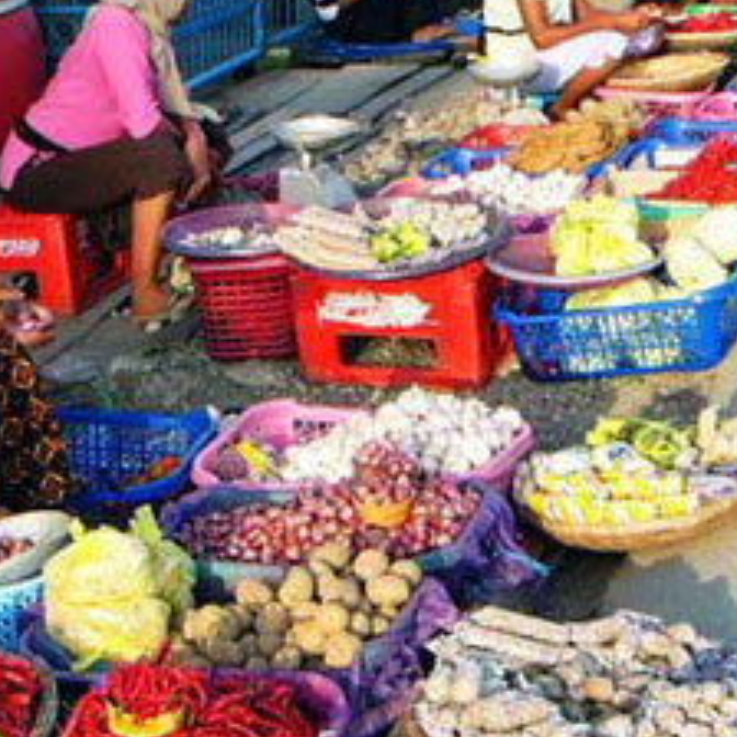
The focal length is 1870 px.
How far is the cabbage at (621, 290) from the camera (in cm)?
526.2
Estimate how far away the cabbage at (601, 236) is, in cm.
532.0
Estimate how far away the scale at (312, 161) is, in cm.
615.6
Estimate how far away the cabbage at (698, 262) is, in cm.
528.1
